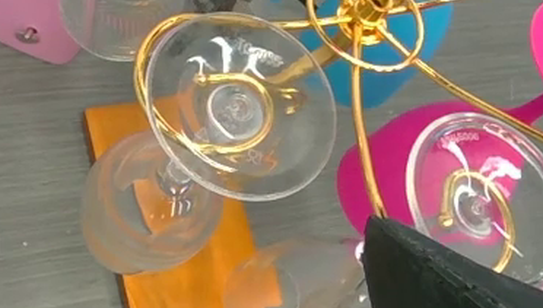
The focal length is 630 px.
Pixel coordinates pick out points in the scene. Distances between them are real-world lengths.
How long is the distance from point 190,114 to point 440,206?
0.095m

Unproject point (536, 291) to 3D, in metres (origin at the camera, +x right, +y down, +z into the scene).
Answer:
(0.039, 0.021, 0.101)

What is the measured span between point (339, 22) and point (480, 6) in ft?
1.945

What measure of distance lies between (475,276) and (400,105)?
0.613 metres

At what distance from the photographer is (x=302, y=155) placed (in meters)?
0.214

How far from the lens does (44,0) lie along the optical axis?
0.493 metres

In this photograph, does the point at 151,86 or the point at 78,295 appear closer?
the point at 151,86

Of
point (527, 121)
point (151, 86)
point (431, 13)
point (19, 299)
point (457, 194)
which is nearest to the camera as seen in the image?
point (151, 86)

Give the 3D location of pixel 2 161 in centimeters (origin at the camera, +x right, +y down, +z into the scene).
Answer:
(-22.9, 0.6, 50.9)

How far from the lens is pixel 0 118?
0.521m

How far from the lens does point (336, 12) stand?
307mm

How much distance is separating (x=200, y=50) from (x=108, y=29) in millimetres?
110

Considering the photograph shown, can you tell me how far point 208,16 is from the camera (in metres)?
0.221

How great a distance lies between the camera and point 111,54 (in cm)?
33.0

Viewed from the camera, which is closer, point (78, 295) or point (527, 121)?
point (527, 121)

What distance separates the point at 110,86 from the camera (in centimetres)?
57.5

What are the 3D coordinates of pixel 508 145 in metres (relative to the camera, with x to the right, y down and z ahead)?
(0.089, -0.004, 0.255)

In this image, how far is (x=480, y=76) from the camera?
770 millimetres

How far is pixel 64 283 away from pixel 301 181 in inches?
13.74

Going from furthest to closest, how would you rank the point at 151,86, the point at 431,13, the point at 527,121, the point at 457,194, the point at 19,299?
1. the point at 19,299
2. the point at 431,13
3. the point at 527,121
4. the point at 457,194
5. the point at 151,86

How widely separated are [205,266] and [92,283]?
3.72 inches

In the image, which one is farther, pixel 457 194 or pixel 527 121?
pixel 527 121

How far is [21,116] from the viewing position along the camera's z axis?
53.0 cm
